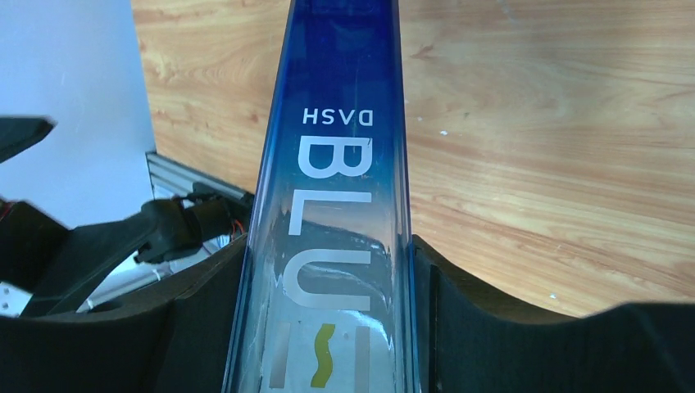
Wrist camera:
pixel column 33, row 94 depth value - 60 cm
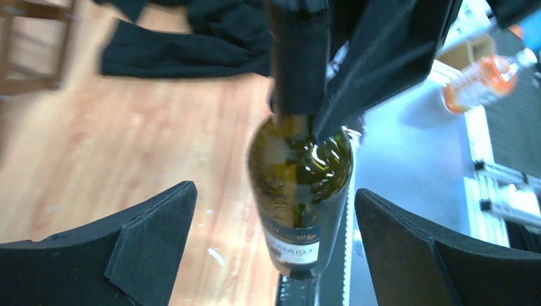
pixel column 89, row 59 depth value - 47 cm
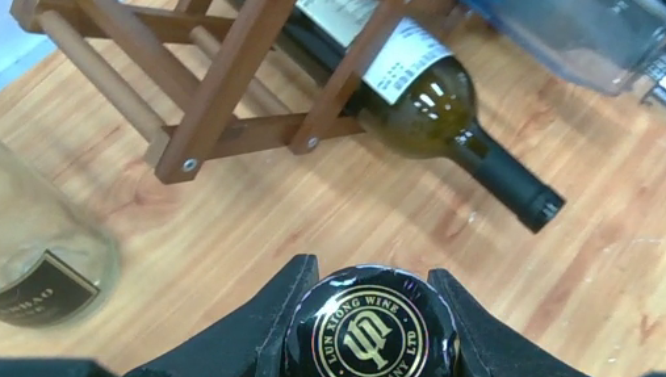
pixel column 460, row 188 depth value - 44 cm
